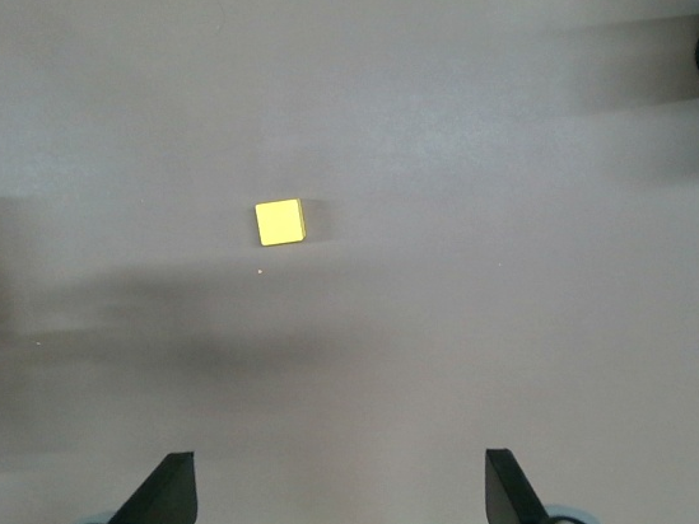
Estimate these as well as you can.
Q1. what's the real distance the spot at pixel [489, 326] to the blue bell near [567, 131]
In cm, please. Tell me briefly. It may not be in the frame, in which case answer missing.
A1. missing

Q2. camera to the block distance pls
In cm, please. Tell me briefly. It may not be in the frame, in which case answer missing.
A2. Somewhere near 58.8 cm.

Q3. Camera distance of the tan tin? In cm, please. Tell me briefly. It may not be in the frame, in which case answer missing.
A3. missing

